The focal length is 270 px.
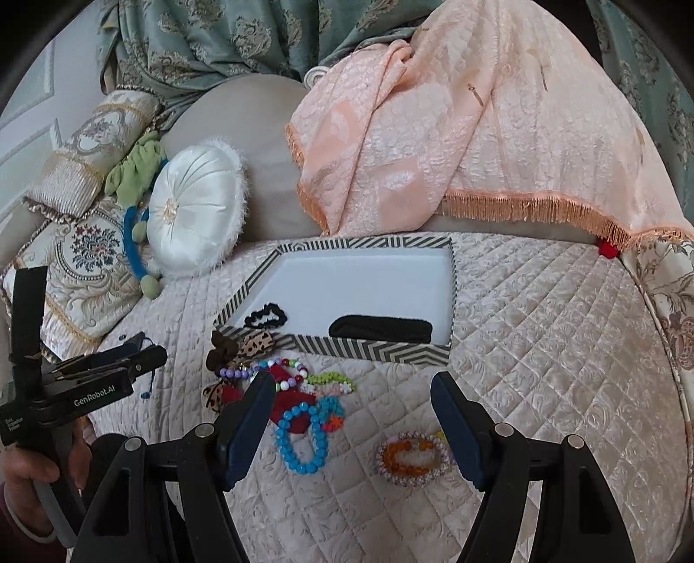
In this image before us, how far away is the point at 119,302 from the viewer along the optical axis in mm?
552

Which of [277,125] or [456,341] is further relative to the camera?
[277,125]

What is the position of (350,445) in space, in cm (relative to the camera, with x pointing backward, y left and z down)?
(-22.6, -0.1, 12.9)

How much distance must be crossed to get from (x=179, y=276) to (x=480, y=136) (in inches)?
30.30

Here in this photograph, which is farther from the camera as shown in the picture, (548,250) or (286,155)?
(286,155)

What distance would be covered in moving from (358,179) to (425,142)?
0.518ft

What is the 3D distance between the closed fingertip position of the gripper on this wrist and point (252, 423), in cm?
5.8

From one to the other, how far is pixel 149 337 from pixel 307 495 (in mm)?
475

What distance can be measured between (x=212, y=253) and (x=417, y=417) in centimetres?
56.7

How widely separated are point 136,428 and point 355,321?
1.211ft

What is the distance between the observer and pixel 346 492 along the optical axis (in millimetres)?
189

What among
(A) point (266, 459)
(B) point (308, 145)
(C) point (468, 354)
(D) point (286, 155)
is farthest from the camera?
(D) point (286, 155)

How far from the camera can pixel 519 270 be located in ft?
1.178

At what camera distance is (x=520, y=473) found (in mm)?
52

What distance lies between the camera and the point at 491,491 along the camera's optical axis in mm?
49

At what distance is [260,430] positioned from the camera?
0.089 meters

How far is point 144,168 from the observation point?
2.056 ft

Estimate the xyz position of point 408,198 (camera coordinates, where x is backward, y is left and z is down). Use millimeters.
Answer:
(-462, -111, -203)

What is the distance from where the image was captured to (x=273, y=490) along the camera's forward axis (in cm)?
19.9

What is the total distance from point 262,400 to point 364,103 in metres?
0.553

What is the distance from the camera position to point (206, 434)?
70 millimetres

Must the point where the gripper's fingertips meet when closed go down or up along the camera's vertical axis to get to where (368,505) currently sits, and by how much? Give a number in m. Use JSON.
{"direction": "down", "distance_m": 0.127}

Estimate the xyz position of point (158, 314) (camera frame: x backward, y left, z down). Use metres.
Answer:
(-0.514, 0.448, 0.016)

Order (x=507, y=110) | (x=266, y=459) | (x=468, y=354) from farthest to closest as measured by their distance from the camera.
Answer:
(x=507, y=110), (x=468, y=354), (x=266, y=459)

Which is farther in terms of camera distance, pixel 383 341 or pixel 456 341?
pixel 456 341

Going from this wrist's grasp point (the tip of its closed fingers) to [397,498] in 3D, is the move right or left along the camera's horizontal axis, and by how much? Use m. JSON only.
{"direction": "right", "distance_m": 0.039}

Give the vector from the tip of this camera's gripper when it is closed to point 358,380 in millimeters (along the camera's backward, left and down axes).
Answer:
(-155, -9, 43)
